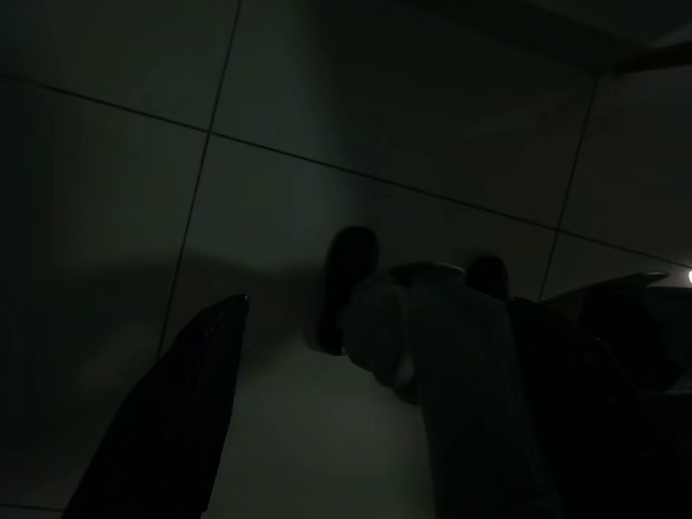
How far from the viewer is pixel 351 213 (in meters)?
0.575

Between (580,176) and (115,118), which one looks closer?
(115,118)

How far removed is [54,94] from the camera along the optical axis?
0.481m

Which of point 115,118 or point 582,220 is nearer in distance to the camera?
point 115,118

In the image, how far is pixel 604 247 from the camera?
0.702 meters

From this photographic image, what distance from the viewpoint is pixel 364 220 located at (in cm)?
58.1

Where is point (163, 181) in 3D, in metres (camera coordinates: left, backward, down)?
(0.220, -0.515, -0.097)

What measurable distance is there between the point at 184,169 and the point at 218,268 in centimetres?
12.7

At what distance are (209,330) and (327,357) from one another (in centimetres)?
51.2

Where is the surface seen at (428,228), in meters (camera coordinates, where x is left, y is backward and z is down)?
(-0.111, -0.604, -0.047)

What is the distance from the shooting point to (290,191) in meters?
0.552

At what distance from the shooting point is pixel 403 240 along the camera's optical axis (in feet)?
1.958

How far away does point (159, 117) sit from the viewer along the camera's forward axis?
508 mm

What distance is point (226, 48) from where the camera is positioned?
0.518 metres

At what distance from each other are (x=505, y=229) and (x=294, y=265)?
1.032ft

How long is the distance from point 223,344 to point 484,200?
581 millimetres

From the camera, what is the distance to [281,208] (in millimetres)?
552

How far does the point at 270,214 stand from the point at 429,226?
21.8 cm

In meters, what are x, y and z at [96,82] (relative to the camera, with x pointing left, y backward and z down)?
(0.287, -0.488, -0.206)

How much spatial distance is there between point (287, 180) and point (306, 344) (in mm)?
216

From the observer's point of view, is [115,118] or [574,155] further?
[574,155]
